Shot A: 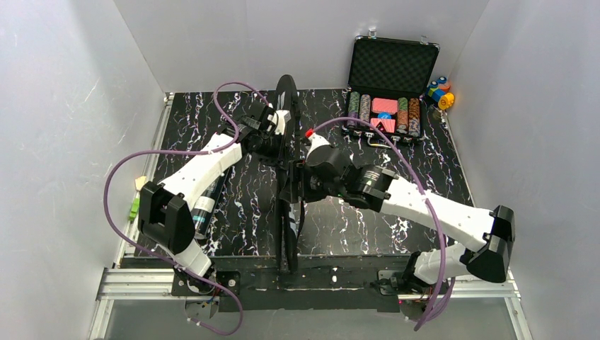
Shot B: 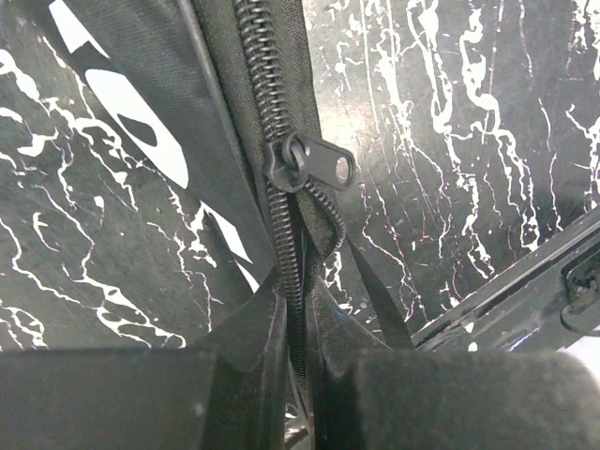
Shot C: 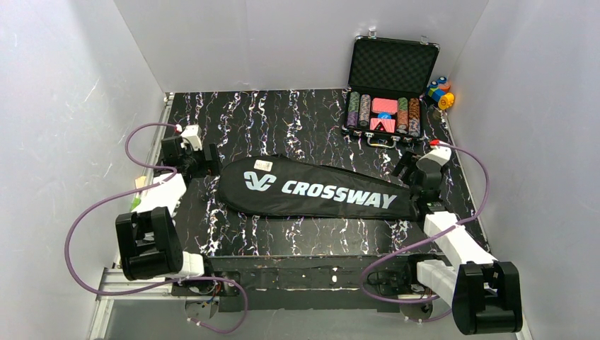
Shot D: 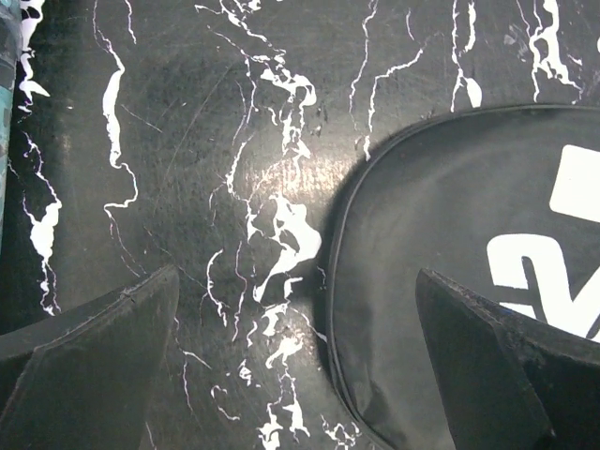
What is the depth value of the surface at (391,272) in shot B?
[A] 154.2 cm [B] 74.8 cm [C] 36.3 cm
C
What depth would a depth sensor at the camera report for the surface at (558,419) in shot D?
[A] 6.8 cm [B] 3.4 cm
A
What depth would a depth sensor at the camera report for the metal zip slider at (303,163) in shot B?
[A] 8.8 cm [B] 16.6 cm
A
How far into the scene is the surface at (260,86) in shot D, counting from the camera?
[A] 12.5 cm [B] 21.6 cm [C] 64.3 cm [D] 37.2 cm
B
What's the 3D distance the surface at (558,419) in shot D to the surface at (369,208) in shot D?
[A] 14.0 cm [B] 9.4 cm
A
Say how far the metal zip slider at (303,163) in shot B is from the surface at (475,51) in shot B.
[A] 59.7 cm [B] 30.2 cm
B
